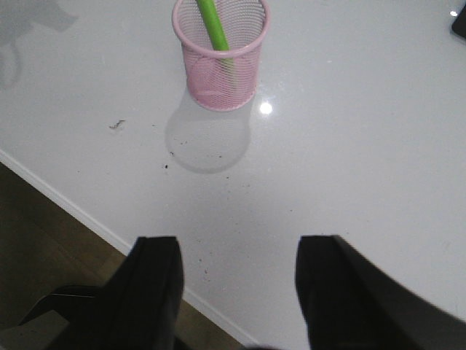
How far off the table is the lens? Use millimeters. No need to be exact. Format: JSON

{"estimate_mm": 347}

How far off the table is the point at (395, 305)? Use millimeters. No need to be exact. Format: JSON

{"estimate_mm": 264}

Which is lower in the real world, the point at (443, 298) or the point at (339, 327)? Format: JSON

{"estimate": "point at (443, 298)"}

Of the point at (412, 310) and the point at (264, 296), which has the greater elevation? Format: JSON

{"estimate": "point at (412, 310)"}

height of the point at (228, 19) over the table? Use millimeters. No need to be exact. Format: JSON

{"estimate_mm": 65}

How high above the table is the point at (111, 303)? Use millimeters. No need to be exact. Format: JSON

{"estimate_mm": 256}

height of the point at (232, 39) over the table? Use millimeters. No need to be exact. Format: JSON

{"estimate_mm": 45}

